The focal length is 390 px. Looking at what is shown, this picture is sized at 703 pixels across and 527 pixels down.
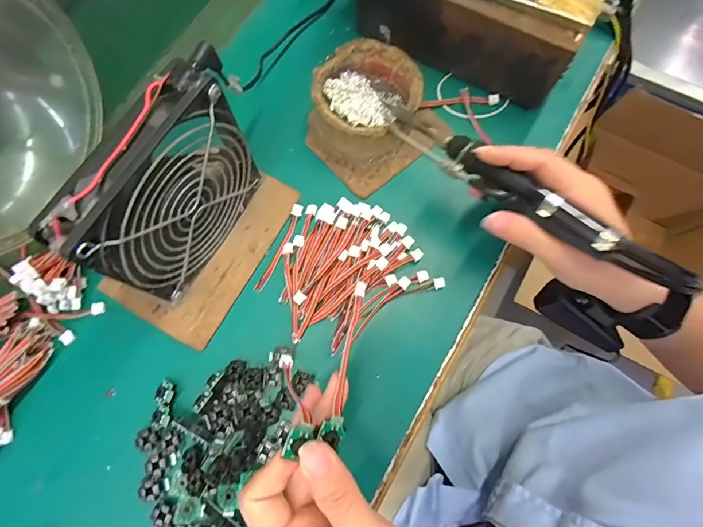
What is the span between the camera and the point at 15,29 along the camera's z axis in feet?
0.807

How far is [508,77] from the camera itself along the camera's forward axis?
12.70 inches

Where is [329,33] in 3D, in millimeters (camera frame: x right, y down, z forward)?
(-21, -219, 369)

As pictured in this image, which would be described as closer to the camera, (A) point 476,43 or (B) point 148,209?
(B) point 148,209

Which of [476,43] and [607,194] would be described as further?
[476,43]

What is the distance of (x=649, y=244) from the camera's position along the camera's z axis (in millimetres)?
1190

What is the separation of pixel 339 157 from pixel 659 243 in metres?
1.249

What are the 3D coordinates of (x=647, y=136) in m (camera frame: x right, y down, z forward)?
(0.665, -0.286, 0.886)

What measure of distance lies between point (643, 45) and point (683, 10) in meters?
0.127

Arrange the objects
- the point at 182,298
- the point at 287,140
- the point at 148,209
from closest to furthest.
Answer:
the point at 148,209 → the point at 182,298 → the point at 287,140

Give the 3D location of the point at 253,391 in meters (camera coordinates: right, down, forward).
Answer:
(-0.069, 0.090, 0.274)

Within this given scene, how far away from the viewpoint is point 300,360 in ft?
0.961

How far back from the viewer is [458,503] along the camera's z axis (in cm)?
34.9

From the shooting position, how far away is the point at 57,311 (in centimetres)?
28.5

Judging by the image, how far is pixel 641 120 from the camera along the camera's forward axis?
2.787 ft

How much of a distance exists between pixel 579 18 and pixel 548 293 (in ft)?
0.667

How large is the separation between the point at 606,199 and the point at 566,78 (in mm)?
357

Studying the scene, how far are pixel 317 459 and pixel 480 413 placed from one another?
0.893ft

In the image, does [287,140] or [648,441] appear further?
[287,140]

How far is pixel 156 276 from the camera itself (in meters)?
0.245

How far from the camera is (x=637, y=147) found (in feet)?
3.048

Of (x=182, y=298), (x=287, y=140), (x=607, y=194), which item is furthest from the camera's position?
(x=287, y=140)

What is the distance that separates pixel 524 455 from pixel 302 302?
8.13 inches
